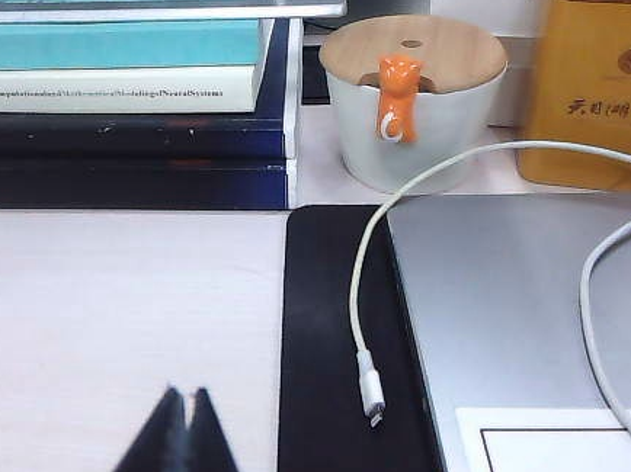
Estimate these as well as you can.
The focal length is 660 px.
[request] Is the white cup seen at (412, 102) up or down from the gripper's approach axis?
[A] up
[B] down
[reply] [B] down
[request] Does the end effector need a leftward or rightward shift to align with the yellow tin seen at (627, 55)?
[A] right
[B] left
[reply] [A] right
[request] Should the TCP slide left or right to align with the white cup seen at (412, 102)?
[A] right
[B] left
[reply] [A] right
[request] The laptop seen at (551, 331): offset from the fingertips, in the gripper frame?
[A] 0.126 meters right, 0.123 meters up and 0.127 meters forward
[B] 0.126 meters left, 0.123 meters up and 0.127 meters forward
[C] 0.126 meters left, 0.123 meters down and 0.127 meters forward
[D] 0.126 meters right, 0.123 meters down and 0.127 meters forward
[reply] [D] 0.126 meters right, 0.123 meters down and 0.127 meters forward
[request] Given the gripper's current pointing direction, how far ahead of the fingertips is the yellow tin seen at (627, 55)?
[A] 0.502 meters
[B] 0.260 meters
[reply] [B] 0.260 meters
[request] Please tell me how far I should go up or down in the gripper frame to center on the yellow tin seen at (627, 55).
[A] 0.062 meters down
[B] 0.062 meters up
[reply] [A] 0.062 meters down
